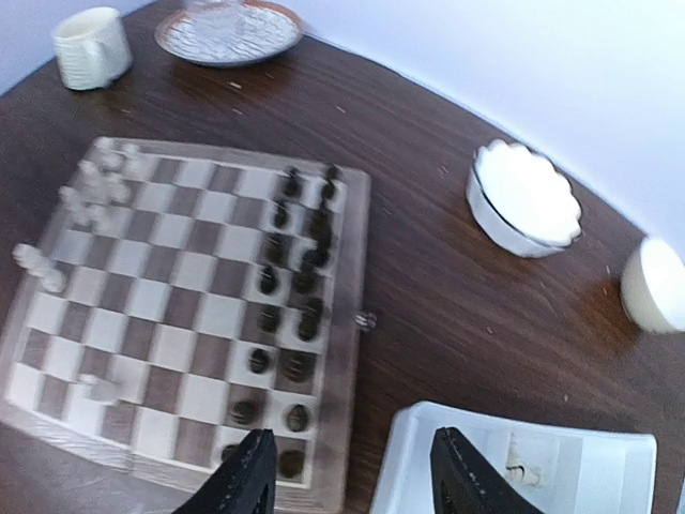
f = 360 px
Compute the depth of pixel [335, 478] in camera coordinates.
About 0.207 m.
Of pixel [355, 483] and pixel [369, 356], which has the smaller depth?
Pixel [355, 483].
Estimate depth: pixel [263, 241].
About 0.282 m.
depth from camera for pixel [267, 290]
About 0.258 m.
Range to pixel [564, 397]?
About 0.285 m.
